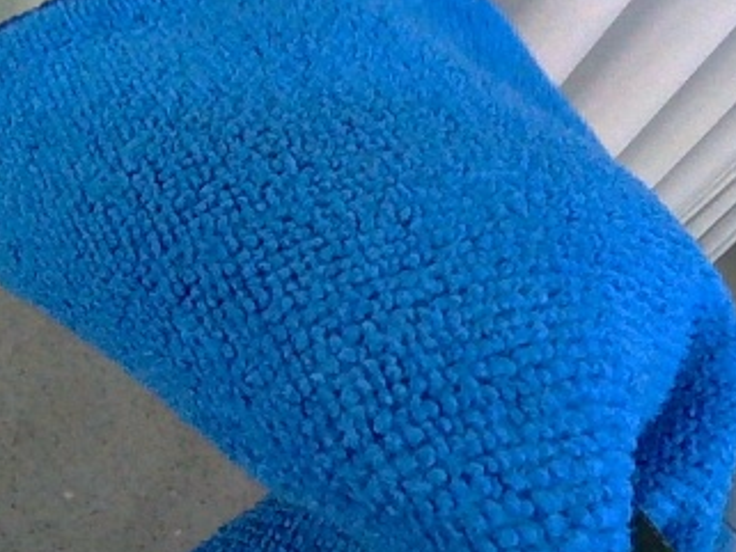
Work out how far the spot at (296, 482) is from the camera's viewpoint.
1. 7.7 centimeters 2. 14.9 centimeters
1. 7.7 centimeters
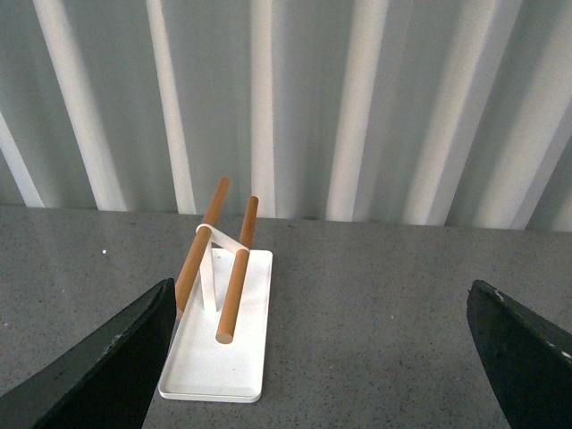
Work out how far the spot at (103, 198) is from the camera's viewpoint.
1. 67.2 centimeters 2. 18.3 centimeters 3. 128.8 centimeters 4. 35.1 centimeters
1. 67.2 centimeters
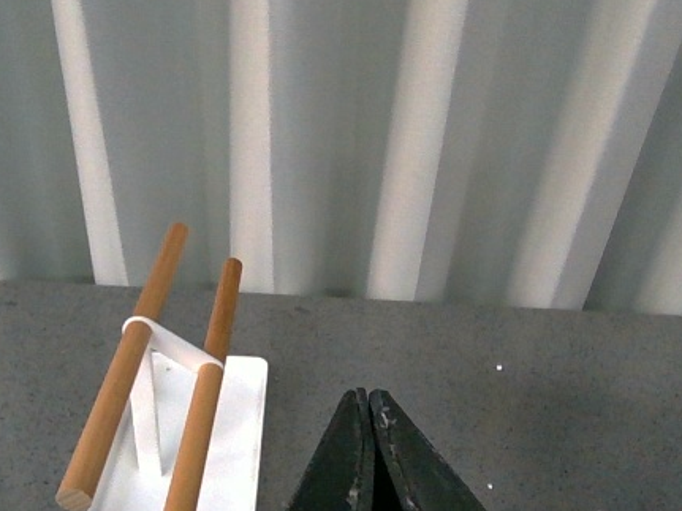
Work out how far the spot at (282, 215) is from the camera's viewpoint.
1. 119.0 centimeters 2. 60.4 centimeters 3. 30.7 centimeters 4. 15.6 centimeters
2. 60.4 centimeters
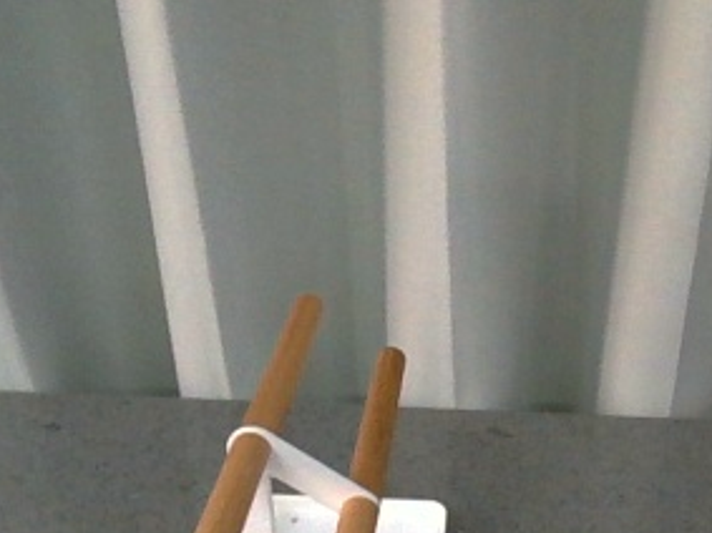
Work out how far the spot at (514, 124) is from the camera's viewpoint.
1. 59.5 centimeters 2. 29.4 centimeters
1. 59.5 centimeters
